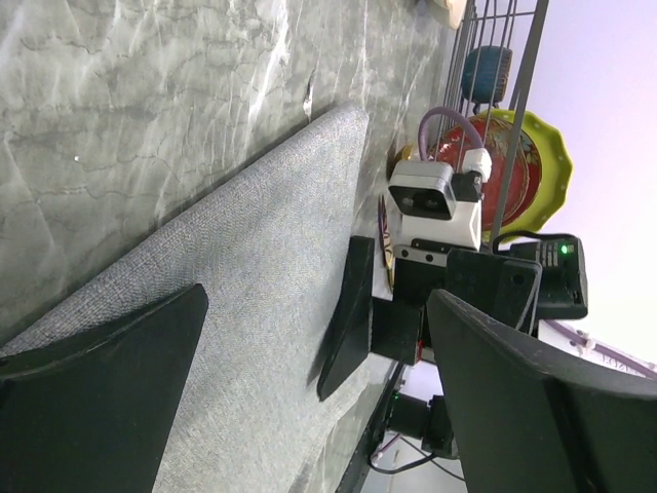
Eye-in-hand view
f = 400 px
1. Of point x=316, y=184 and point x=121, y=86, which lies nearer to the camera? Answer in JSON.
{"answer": "point x=121, y=86"}
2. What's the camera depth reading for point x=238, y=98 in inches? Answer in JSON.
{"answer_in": 6.1}
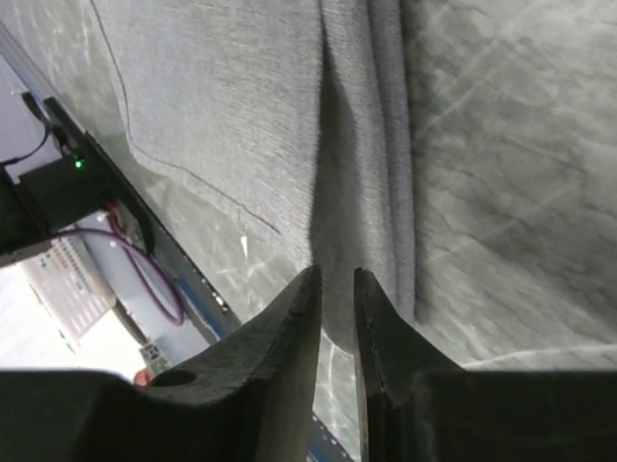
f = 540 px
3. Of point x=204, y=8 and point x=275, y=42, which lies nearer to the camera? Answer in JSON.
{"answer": "point x=275, y=42"}
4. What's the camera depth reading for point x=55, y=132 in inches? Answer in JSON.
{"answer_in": 22.2}
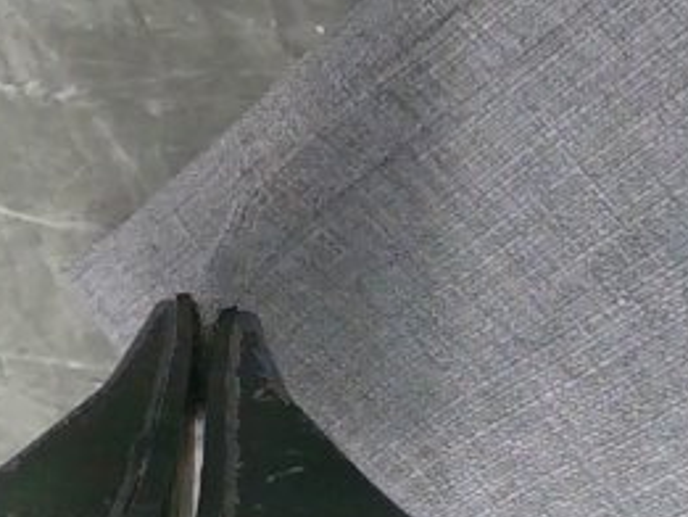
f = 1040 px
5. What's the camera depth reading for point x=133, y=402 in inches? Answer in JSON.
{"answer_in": 4.1}
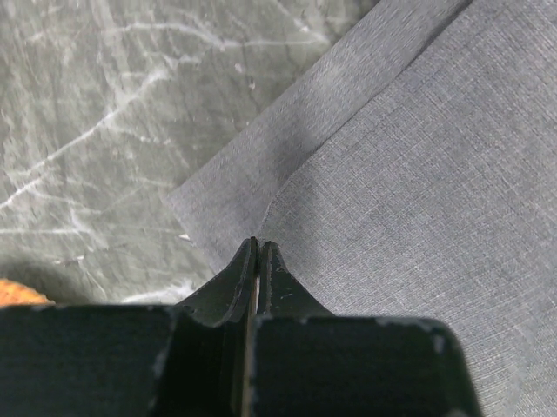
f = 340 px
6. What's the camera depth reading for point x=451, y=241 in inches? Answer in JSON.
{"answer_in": 6.3}
